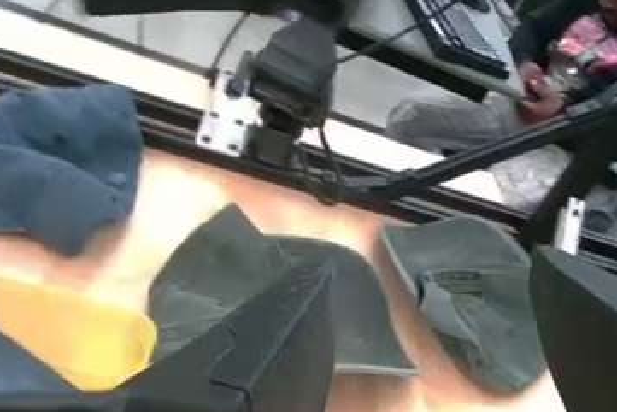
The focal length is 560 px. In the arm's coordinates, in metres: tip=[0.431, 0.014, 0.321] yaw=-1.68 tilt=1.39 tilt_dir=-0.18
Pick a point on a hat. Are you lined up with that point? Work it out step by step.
Hat: at (21, 164)
Where the gripper would land, going straight down: below the image
Gap right in the image ≈ -0.215 m
Gap up in the image ≈ 0.292 m
Image right, in the arm's axes = (cos(yaw), sin(yaw)) = (cos(-1.68), sin(-1.68)) = (-0.109, -0.994)
Image up, in the arm's axes = (-sin(yaw), cos(yaw)) = (0.994, -0.109)
Move = gap right × image right + gap up × image up = -0.215 × (-0.109, -0.994) + 0.292 × (0.994, -0.109) = (0.314, 0.182) m
Target = tip + move = (0.431, 0.014) + (0.314, 0.182) = (0.745, 0.196) m
Distance to move = √(0.314² + 0.182²) = 0.363 m
Lined up (within 0.02 m)? 0.363 ≥ 0.02, so no
